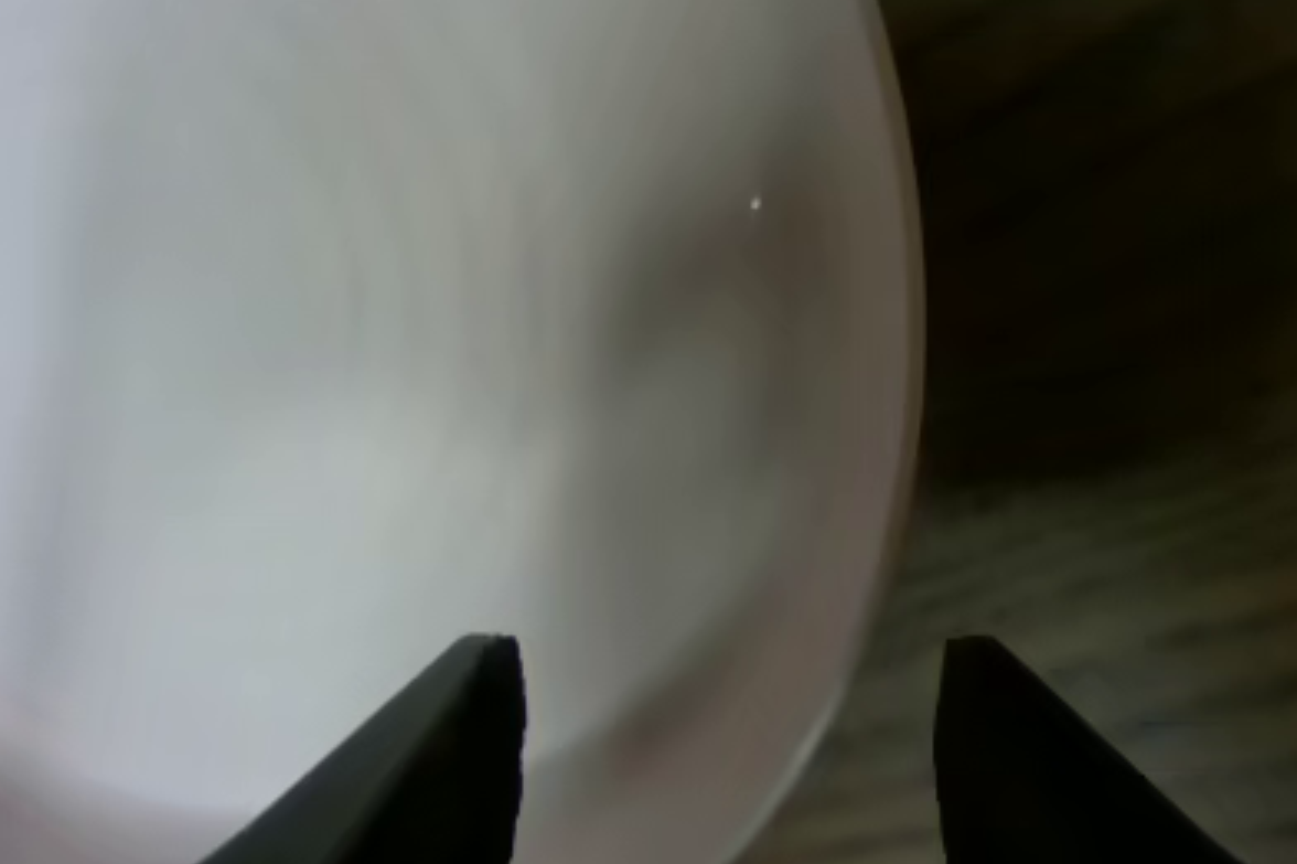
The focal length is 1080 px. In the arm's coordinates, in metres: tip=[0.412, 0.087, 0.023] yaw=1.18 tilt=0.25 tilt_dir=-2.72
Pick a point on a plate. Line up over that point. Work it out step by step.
Plate: at (292, 243)
Going straight down, the gripper lands at: (761, 543)
Offset right in the picture: about -0.058 m
Offset up in the picture: about 0.032 m
Picture right, in the arm's axes = (cos(yaw), sin(yaw)) = (cos(1.18), sin(1.18)) = (0.381, 0.925)
Picture up, in the arm's axes = (-sin(yaw), cos(yaw)) = (-0.925, 0.381)
Move = offset right * picture right + offset up * picture up = -0.058 * (0.381, 0.925) + 0.032 * (-0.925, 0.381) = (-0.052, -0.041) m
New position = tip + move = (0.412, 0.087) + (-0.052, -0.041) = (0.360, 0.046) m
Distance to move = sqrt((-0.052)^2 + (-0.041)^2) = 0.066 m
Lined up before the move (within 0.02 m)? 0.066 >= 0.02, so no
